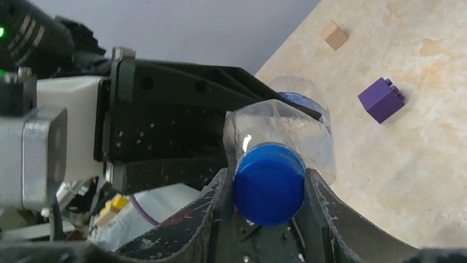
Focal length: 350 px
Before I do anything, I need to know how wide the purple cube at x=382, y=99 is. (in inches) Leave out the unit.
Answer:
1.7
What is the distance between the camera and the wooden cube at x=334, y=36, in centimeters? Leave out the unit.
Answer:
56.7
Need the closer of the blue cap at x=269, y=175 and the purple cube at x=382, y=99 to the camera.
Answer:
blue cap
